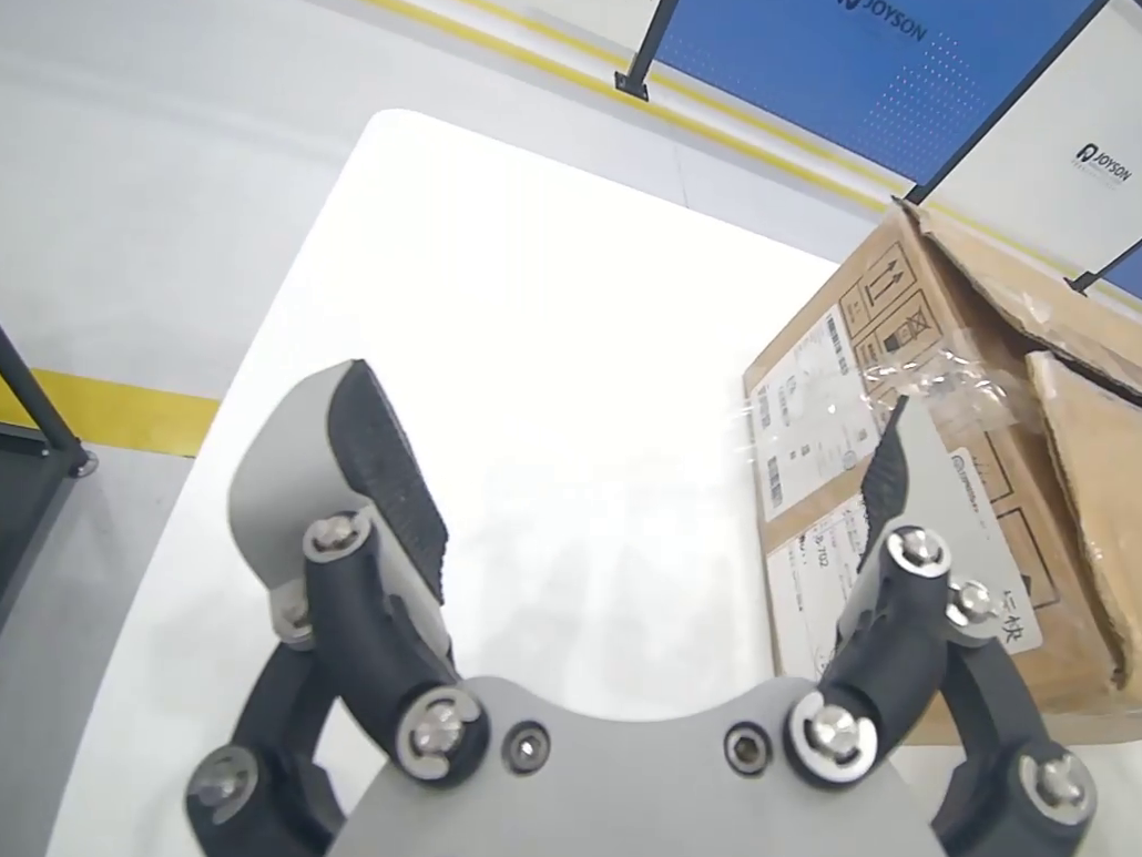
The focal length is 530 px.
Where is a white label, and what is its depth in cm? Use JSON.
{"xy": [1021, 633], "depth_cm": 17.3}
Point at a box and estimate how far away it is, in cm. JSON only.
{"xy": [1115, 523], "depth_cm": 17.0}
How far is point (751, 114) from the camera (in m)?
2.197
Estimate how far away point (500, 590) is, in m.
0.246
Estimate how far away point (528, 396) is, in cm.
31.6
